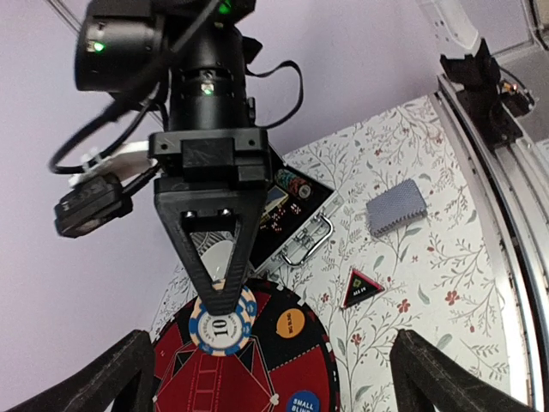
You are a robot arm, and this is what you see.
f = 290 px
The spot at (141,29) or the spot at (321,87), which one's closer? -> The spot at (141,29)
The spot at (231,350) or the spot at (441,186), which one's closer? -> The spot at (231,350)
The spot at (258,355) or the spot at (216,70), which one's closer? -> The spot at (216,70)
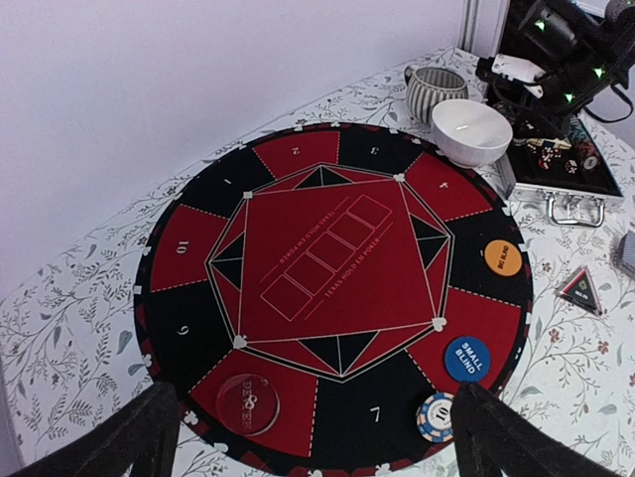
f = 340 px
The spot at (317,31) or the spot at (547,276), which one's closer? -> The spot at (547,276)
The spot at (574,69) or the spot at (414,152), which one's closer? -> The spot at (574,69)
